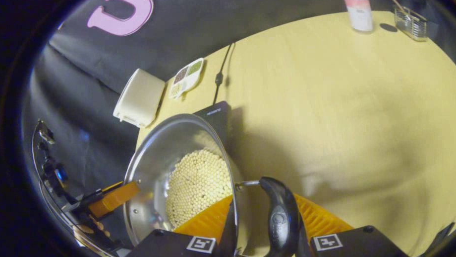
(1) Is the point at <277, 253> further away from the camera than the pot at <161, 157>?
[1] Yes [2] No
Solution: 2
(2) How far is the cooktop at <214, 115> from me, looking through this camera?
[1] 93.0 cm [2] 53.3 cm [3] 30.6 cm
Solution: 3
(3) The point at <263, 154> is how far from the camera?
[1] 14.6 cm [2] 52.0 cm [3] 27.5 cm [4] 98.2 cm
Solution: 3
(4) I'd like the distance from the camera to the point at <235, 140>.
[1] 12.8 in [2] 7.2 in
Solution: 1
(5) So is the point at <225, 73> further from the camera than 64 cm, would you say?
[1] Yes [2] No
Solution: 2
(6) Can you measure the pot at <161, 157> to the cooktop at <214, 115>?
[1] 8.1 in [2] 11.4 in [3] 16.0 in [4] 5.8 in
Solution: 4
